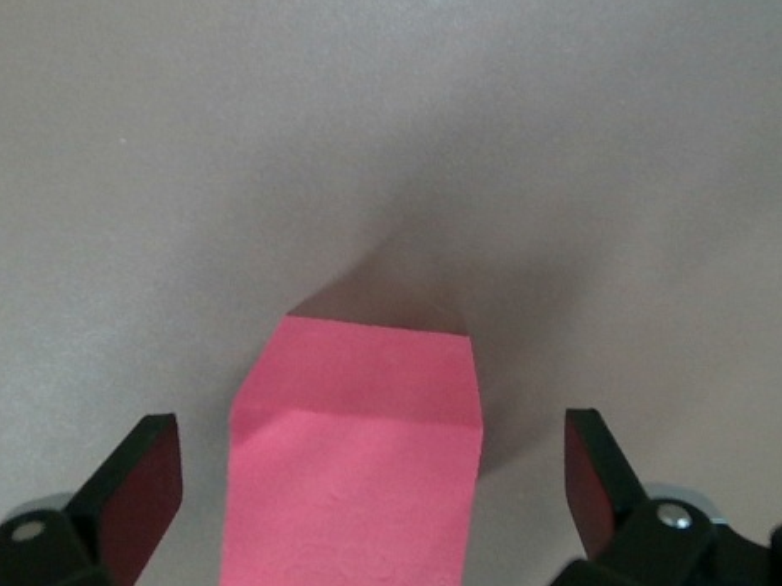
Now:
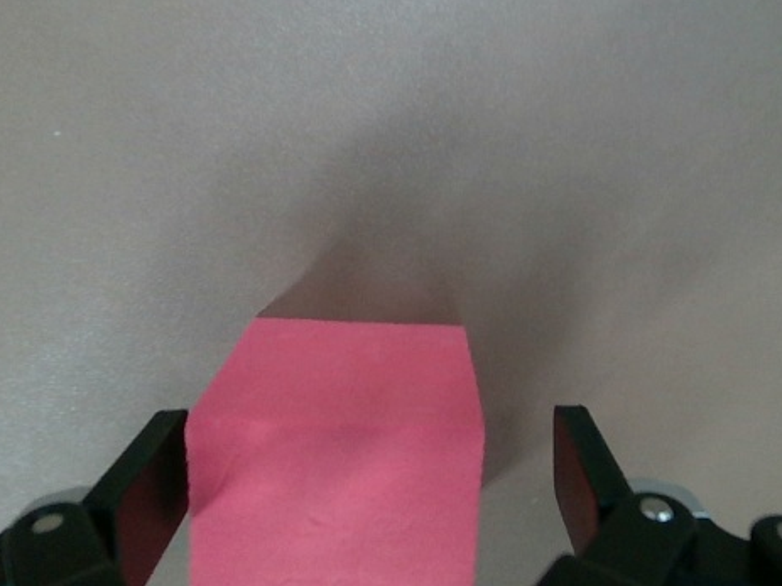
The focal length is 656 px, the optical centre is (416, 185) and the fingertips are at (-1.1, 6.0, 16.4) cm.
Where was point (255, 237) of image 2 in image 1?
[290, 242]
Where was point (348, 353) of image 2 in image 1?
[368, 354]
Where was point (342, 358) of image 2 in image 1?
[362, 358]
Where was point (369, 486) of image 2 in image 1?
[380, 469]
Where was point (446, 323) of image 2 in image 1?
[455, 331]
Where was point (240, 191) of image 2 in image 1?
[279, 200]
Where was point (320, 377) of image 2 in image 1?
[345, 373]
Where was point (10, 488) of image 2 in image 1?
[58, 448]
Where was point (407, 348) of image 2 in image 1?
[421, 351]
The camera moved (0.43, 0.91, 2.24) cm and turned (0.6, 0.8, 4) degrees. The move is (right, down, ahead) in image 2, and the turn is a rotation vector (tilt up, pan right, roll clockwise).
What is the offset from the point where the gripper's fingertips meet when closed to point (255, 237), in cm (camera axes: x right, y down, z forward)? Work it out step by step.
Same point in image 1: (290, 242)
Lens distortion: small
Without the rotation = (290, 242) rotated by (-0.6, -0.8, -4) degrees = (285, 258)
Parallax in x = 285 - 255 = 30 px
Pixels from centre = 285 - 416 = -131 px
Depth = (focal length × move right - pixels from centre × move ahead) / parallax = (656 × 0.43 - (-131) × 2.24) / 30 = (282.08 - (-293.44)) / 30 = 575.52 / 30 = 19.2 cm
Right of the camera = (x - centre x) × depth / focal length = (255 - 416) × 19.2 / 656 = -4.7 cm
Down from the camera = (y - centre y) × depth / focal length = (237 - 185) × 19.2 / 656 = 1.5 cm
Offset = (right, down, depth) - fingertips = (-4.7, 1.5, 19.2) - (-1.1, 6.0, 16.4) = (-3.6, -4.5, 2.8) cm
If I closed now, would that point be between the fingertips? no
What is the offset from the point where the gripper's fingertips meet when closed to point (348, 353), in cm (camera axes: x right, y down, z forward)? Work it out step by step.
Same point in image 1: (368, 354)
Lens distortion: small
Without the rotation = (368, 354) rotated by (-0.6, -0.8, -4) degrees = (371, 365)
Parallax in x = 371 - 348 = 23 px
Pixels from centre = 371 - 416 = -45 px
Depth = (focal length × move right - pixels from centre × move ahead) / parallax = (656 × 0.43 - (-45) × 2.24) / 23 = (282.08 - (-100.8)) / 23 = 382.88 / 23 = 16.6 cm
Right of the camera = (x - centre x) × depth / focal length = (348 - 416) × 16.6 / 656 = -1.7 cm
Down from the camera = (y - centre y) × depth / focal length = (353 - 185) × 16.6 / 656 = 4.3 cm
Offset = (right, down, depth) - fingertips = (-1.7, 4.3, 16.6) - (-1.1, 6.0, 16.4) = (-0.6, -1.7, 0.2) cm
If I closed now, would that point be between the fingertips? maybe
